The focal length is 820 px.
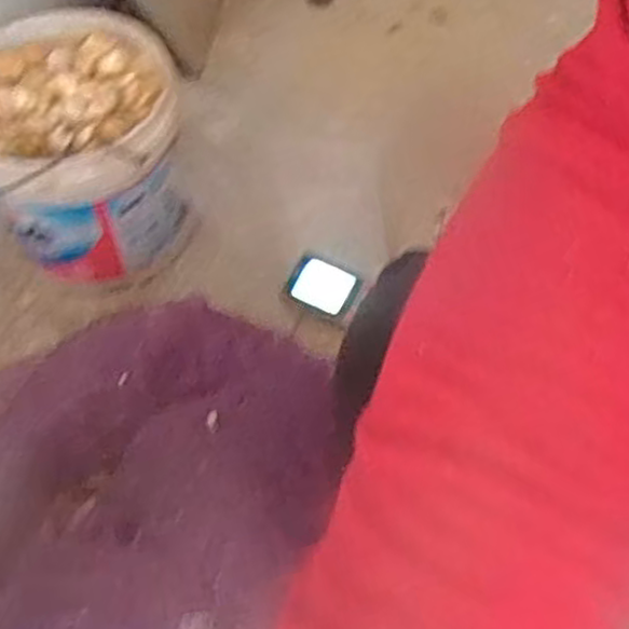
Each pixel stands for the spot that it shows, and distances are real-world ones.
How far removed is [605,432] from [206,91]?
2.663 feet

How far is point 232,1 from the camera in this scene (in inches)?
42.73

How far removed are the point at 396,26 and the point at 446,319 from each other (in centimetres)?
90.0

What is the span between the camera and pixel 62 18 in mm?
766

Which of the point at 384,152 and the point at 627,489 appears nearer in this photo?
the point at 627,489

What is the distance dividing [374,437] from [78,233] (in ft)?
1.995

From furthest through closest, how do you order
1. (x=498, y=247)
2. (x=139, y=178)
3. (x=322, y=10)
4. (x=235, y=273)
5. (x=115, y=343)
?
(x=322, y=10) > (x=235, y=273) > (x=139, y=178) > (x=115, y=343) > (x=498, y=247)

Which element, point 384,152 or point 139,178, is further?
point 384,152

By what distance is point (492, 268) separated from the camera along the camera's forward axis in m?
0.214

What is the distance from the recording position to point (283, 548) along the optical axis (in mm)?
519

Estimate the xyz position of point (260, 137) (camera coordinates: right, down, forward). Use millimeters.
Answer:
(-60, -198, 904)

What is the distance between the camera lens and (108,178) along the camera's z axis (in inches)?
27.26

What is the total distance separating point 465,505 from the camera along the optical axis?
184 mm

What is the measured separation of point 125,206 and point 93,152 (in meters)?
0.093

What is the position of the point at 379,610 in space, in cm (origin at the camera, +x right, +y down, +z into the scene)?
(1.4, 6.2, 17.5)

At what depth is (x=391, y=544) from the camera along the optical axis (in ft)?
0.599

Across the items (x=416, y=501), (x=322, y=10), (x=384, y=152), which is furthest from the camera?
(x=322, y=10)

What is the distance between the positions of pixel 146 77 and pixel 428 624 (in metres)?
0.666

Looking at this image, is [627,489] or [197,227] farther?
[197,227]

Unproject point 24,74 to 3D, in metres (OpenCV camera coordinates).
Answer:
(-0.272, -0.224, 0.755)

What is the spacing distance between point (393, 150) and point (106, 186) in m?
0.345

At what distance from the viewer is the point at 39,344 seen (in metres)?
0.793

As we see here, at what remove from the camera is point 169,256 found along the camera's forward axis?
816 millimetres
